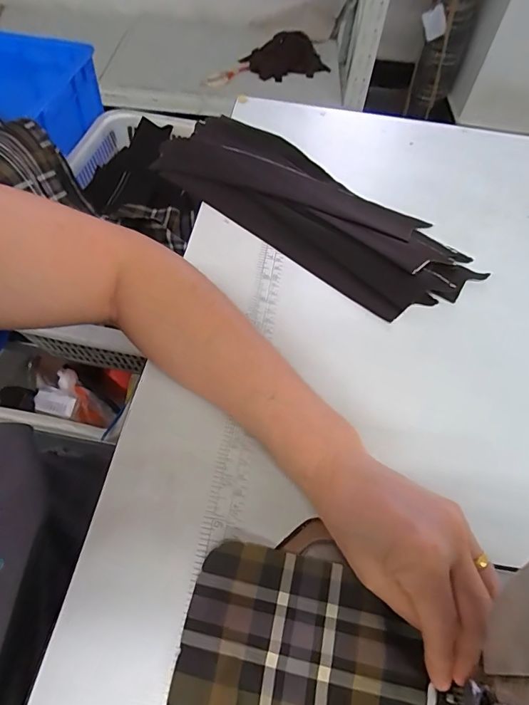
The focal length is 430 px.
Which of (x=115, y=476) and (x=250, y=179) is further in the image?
(x=250, y=179)

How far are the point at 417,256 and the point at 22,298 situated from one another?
0.313 m

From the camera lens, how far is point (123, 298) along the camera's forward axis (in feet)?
0.950

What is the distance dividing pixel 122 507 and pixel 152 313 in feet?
0.404

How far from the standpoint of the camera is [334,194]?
1.386 ft

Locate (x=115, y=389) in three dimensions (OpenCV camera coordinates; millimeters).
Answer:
(-333, 83, 963)

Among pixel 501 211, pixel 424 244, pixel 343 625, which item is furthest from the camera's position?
pixel 501 211

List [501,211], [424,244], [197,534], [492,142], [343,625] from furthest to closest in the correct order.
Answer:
[492,142], [501,211], [424,244], [197,534], [343,625]

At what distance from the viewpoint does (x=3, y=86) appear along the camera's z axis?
74.0 centimetres

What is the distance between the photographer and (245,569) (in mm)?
247

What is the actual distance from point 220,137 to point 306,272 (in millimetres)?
203

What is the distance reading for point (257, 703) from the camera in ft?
0.696

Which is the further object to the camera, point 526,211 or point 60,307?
point 526,211

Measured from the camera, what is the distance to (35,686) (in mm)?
212

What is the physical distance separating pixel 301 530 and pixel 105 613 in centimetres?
11.7

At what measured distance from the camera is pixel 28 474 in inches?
9.28

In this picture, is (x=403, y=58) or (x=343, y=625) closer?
(x=343, y=625)

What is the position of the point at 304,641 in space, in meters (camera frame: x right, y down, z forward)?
(0.021, 0.154, 0.230)

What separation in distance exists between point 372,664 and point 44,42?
3.092ft

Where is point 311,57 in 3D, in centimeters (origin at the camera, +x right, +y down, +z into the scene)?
(18.8, -118.8, 173.6)

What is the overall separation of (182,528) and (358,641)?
0.114 meters

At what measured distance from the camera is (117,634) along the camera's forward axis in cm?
22.7

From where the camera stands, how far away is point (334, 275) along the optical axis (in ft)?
1.237
